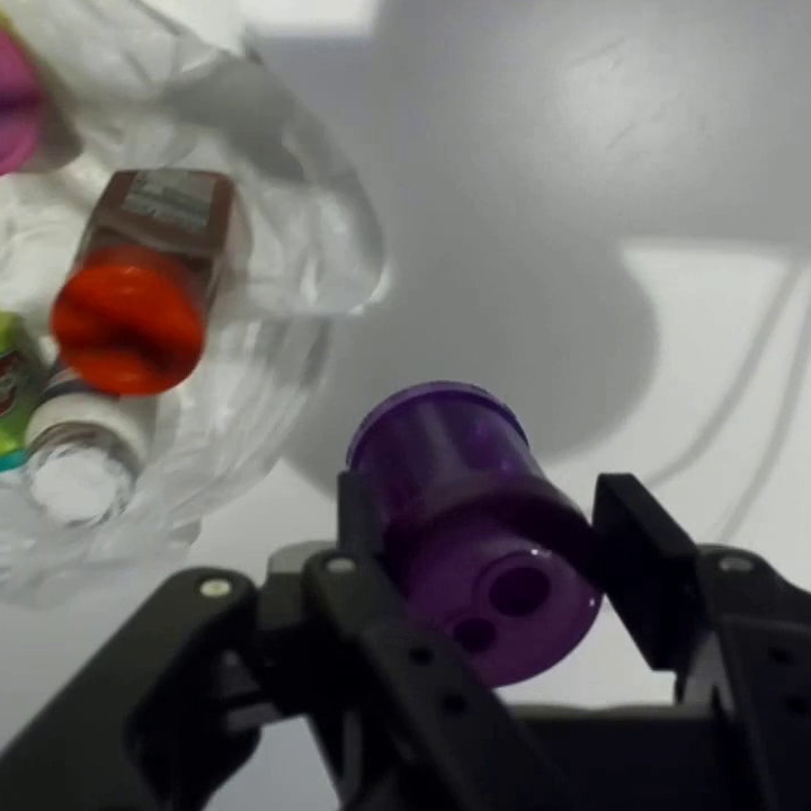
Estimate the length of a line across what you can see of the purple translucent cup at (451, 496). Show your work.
Real size ≈ 6.7 cm
Edge pixels: (385, 401), (564, 658)
Size in pixels = √((564 - 385)² + (658 - 401)²) = 313 px
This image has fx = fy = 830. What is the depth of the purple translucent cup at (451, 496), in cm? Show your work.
Distance from the camera = focal length × real size / size in pixels = 830 × 6.7 / 313 = 17.8 cm
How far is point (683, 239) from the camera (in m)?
0.35
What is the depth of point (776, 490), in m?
0.44
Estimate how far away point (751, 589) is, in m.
0.12
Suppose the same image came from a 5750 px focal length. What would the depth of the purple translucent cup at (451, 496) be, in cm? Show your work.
Distance from the camera = focal length × real size / size in pixels = 5750 × 6.7 / 313 = 123.1 cm
